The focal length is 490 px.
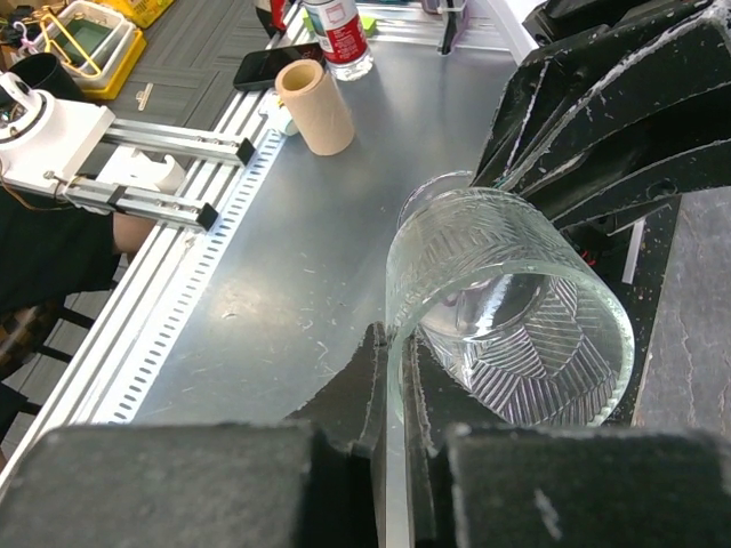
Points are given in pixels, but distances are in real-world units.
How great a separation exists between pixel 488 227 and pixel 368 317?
1.313 feet

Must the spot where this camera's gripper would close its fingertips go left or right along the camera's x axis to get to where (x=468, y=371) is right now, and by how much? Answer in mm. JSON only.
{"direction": "right", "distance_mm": 26}

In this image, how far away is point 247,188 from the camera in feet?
2.198

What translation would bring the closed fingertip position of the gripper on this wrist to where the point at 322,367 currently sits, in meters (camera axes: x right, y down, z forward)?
(-0.054, 0.080, 0.375)

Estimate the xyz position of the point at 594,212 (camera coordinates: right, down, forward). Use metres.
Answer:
(0.086, -0.023, 0.179)

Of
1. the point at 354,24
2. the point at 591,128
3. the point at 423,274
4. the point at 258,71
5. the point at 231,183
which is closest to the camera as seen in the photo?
the point at 423,274

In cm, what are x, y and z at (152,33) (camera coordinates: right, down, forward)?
(-99.8, -113.4, 239.4)

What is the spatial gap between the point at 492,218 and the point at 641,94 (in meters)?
0.060

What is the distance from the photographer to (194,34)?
2.289m

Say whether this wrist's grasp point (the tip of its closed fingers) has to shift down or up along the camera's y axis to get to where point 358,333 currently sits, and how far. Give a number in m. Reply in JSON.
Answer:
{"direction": "down", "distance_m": 0.046}

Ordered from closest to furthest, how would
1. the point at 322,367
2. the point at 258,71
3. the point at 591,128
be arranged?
the point at 591,128
the point at 322,367
the point at 258,71

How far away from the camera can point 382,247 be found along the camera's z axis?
569 mm

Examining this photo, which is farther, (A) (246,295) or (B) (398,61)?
(B) (398,61)

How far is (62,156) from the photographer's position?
732mm

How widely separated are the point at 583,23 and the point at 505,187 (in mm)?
70

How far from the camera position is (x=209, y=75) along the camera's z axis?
2.118 m

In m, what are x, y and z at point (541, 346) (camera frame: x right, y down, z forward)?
(0.060, 0.025, 0.163)

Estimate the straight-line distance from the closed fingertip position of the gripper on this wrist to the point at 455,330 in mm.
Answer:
37

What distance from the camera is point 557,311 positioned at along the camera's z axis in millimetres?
161

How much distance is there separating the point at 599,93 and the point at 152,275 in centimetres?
61.2

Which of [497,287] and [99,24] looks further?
[99,24]

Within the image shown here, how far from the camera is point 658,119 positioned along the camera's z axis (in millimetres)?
164

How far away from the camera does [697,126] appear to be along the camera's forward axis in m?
0.153

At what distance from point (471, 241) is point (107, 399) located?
1.891 ft

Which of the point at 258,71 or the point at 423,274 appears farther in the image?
the point at 258,71

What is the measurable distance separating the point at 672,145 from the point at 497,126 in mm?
71

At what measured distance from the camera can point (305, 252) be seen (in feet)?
1.958
